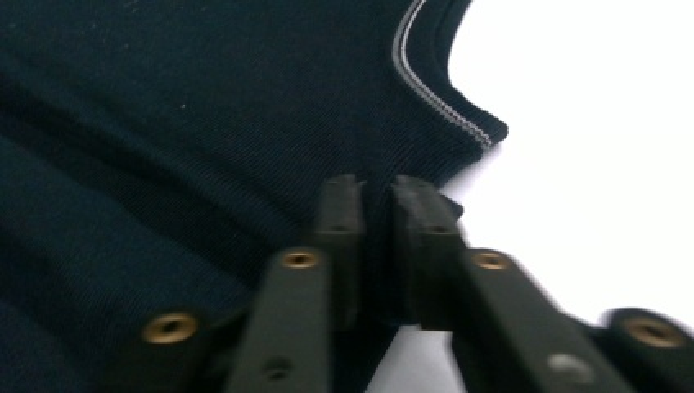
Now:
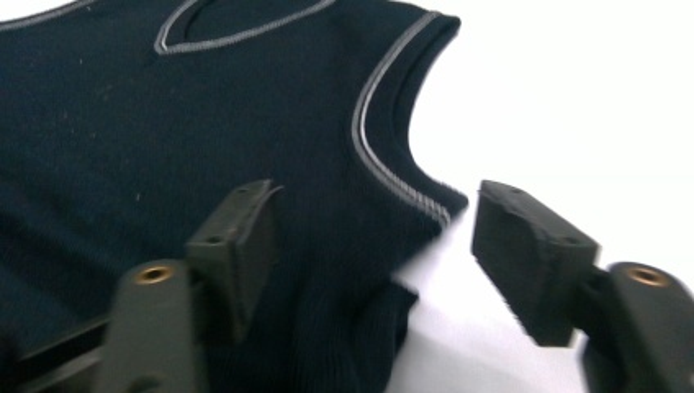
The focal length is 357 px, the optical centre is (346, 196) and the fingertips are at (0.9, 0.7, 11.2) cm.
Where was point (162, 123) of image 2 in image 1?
[198, 39]
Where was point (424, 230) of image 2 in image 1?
[467, 148]
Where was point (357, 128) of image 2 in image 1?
[398, 52]
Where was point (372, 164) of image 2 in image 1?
[414, 85]
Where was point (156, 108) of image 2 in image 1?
[190, 24]
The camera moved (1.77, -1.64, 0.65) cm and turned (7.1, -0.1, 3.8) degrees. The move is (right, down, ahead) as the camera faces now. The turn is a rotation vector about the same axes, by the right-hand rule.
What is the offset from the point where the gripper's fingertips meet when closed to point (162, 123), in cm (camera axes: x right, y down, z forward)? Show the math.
In image 1: (198, 39)
Lens distortion: small
Without the rotation = (198, 39) rotated by (-7.1, 0.1, -3.8) degrees = (197, 99)
Parallax in x = 197 − 162 = 35 px
Pixels from centre = 197 − 346 = -149 px
Depth = (focal length × move right − pixels from centre × move ahead) ÷ parallax = (357 × 1.77 − (-149) × 0.65) ÷ 35 = (631.89 − (-96.85)) ÷ 35 = 728.74 ÷ 35 = 20.8 cm
Right of the camera = (x − centre x) × depth ÷ focal length = (162 − 346) × 20.8 ÷ 357 = -10.7 cm
Down from the camera = (y − centre y) × depth ÷ focal length = (123 − 196) × 20.8 ÷ 357 = -4.3 cm
From the fingertips = (right, down, depth) − fingertips = (-10.7, -4.3, 20.8) − (0.9, 0.7, 11.2) = (-11.6, -5.0, 9.6) cm
Between the fingers? no
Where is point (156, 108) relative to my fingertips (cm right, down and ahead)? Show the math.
In image 1: (190, 24)
Lens distortion: small
Without the rotation = (190, 24) rotated by (-7.1, 0.1, -3.8) degrees = (189, 86)
Parallax in x = 189 − 156 = 33 px
Pixels from centre = 189 − 346 = -157 px
Depth = (focal length × move right − pixels from centre × move ahead) ÷ parallax = (357 × 1.77 − (-157) × 0.65) ÷ 33 = (631.89 − (-102.05)) ÷ 33 = 733.94 ÷ 33 = 22.2 cm
Right of the camera = (x − centre x) × depth ÷ focal length = (156 − 346) × 22.2 ÷ 357 = -11.8 cm
Down from the camera = (y − centre y) × depth ÷ focal length = (108 − 196) × 22.2 ÷ 357 = -5.5 cm
From the fingertips = (right, down, depth) − fingertips = (-11.8, -5.5, 22.2) − (0.9, 0.7, 11.2) = (-12.7, -6.2, 11.0) cm
Between the fingers? no
